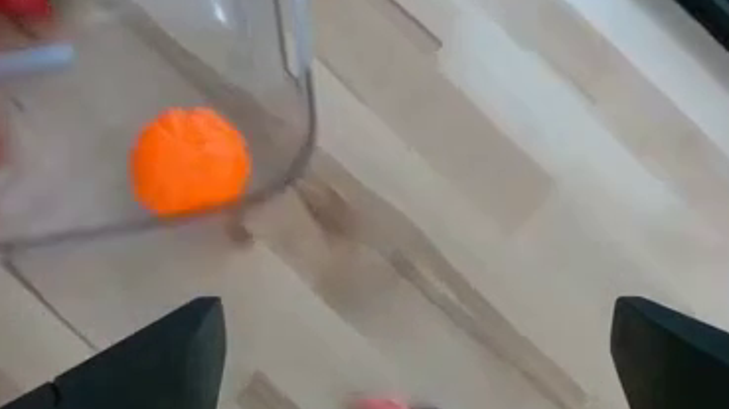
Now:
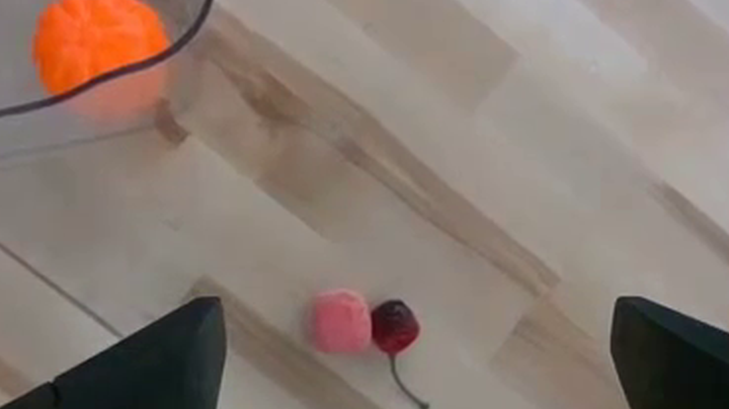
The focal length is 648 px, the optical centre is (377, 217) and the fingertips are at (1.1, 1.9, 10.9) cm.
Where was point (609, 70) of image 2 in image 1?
[640, 202]
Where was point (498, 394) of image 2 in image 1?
out of view
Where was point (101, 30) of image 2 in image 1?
[193, 147]
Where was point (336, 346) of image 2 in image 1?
out of view
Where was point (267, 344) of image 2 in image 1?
out of view
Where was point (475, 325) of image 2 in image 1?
out of view
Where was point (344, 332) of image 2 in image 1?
out of view
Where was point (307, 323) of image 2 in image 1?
out of view
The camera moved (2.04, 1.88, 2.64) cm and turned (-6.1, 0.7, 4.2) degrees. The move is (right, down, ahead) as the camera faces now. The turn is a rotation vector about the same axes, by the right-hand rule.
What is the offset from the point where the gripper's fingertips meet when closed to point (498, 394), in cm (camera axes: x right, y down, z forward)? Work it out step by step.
Same point in image 1: out of view, so can't triangulate
Depth by eye ~ 30.1 cm
Right of the camera = (x - centre x) * depth / focal length = (498 - 377) * 30.1 / 648 = 5.6 cm
Down from the camera = (y - centre y) * depth / focal length = (394 - 217) * 30.1 / 648 = 8.2 cm
From the fingertips = (right, down, depth) - fingertips = (5.6, 8.2, 30.1) - (1.1, 1.9, 10.9) = (4.5, 6.3, 19.2) cm
Would the fingertips close on that exact spot? no
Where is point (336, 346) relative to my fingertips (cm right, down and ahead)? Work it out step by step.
Same point in image 1: out of view, so can't triangulate
Depth by eye ~ 26.8 cm
Right of the camera = (x - centre x) * depth / focal length = (336 - 377) * 26.8 / 648 = -1.7 cm
Down from the camera = (y - centre y) * depth / focal length = (346 - 217) * 26.8 / 648 = 5.3 cm
From the fingertips = (right, down, depth) - fingertips = (-1.7, 5.3, 26.8) - (1.1, 1.9, 10.9) = (-2.8, 3.4, 15.9) cm
Would the fingertips close on that exact spot? no
